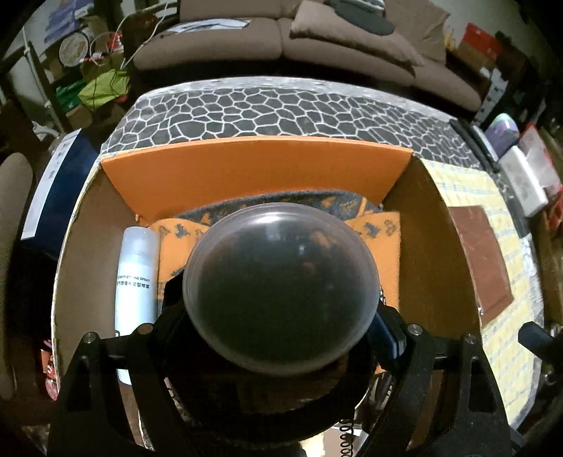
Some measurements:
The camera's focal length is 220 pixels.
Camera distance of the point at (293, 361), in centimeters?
Approximately 7.1 centimeters.
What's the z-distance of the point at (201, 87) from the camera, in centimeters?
That's 31.4 centimeters.
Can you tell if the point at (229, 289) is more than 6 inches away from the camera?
Nope
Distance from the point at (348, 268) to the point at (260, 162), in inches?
Estimated: 3.4 inches.
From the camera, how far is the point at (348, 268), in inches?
The depth is 3.4 inches.
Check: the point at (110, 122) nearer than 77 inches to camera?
Yep
